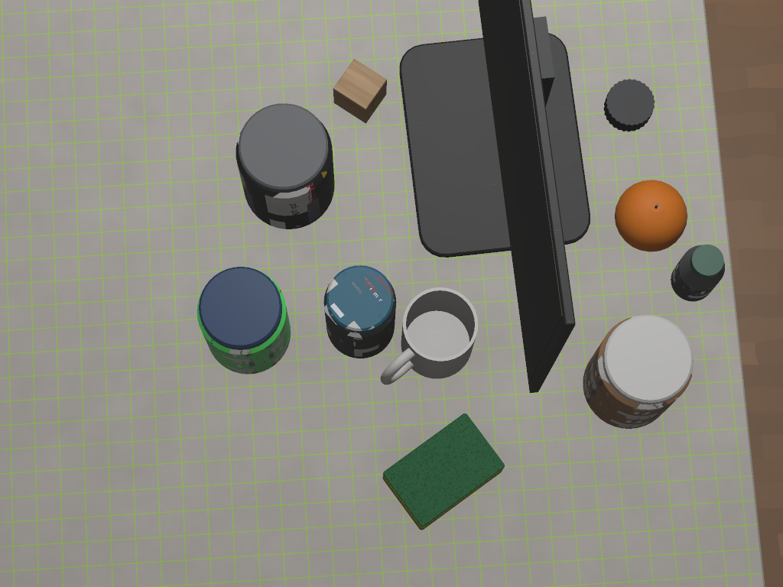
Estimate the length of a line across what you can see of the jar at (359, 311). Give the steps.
Actual size ≈ 6.3 cm
Edge pixels: (325, 311), (394, 311)
Size in pixels = 394 - 325 = 69 px
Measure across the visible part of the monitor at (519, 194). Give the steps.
Actual size ≈ 16.9 cm
Edge pixels: (416, 207), (586, 186)
Size in pixels = √((586 - 416)² + (207 - 186)²) = 171 px
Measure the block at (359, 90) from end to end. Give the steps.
Actual size ≈ 4.7 cm
Edge pixels: (340, 78), (379, 103)
Size in pixels = √((379 - 340)² + (103 - 78)²) = 46 px
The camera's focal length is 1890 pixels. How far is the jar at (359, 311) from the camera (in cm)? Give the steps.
Distance = focal length × actual size / size in pixels = 1890 × 6.3 / 69 = 172.6 cm
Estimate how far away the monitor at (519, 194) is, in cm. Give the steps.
Distance = focal length × actual size / size in pixels = 1890 × 16.9 / 171 = 186.8 cm
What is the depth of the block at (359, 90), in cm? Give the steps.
Distance = focal length × actual size / size in pixels = 1890 × 4.7 / 46 = 193.1 cm
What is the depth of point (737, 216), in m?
2.669
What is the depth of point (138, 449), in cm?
181.4
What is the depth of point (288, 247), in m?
1.858
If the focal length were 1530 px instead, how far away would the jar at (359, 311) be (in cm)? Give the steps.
Distance = focal length × actual size / size in pixels = 1530 × 6.3 / 69 = 139.7 cm
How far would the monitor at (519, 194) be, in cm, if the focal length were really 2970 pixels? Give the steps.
Distance = focal length × actual size / size in pixels = 2970 × 16.9 / 171 = 293.5 cm
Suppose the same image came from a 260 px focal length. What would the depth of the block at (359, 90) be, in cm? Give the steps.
Distance = focal length × actual size / size in pixels = 260 × 4.7 / 46 = 26.6 cm
